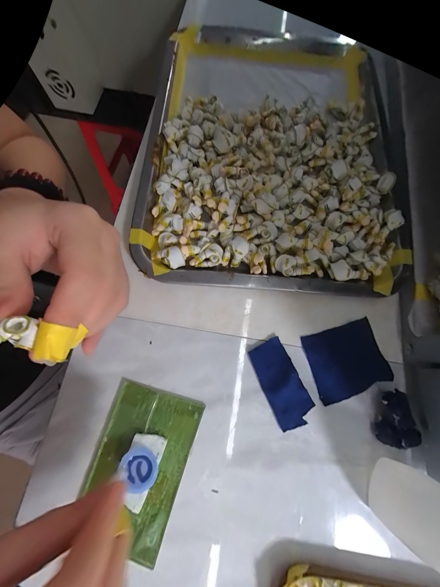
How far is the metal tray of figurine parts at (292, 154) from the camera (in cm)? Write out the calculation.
Opposite edges: (136, 199), (409, 201)
True span ≈ 30.3 cm
Apparent span = √((409 − 136)² + (201 − 199)²) = 273 px
Focal length ≈ 220 px
Depth = focal length × true span ÷ apparent span = 220 × 30.3 ÷ 273 = 24.4 cm
